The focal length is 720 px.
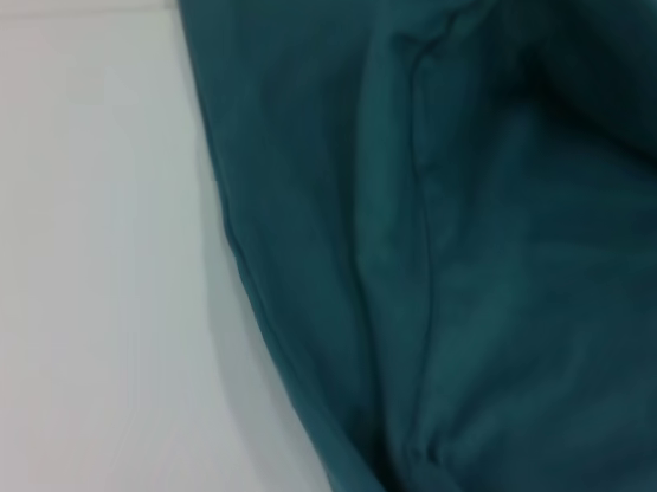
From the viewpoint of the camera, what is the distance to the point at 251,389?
220 mm

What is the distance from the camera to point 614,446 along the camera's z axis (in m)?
0.223

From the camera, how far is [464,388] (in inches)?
8.79

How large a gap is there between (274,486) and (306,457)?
1.2cm

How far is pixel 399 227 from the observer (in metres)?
0.243

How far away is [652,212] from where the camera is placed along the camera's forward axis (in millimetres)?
265

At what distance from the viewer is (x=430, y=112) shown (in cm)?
25.9

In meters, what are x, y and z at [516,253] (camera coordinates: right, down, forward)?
(0.065, 0.003, 0.249)

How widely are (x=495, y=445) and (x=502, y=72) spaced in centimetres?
13.3

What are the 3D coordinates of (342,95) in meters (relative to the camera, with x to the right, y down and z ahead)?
(0.005, -0.057, 0.272)

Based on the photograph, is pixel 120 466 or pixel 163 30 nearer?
pixel 120 466

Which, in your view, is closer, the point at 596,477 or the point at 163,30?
the point at 596,477

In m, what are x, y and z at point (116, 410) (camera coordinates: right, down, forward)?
(-0.062, 0.049, 0.214)

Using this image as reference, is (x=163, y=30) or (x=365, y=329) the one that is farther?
(x=163, y=30)

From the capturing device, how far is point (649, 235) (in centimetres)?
26.1

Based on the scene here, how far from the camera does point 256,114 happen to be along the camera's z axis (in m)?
0.265

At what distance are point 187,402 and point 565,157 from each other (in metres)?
0.162

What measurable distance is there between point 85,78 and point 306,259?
0.110 meters

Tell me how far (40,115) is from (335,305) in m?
0.127

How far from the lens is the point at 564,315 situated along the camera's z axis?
0.791 ft

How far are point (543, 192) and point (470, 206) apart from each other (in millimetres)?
30
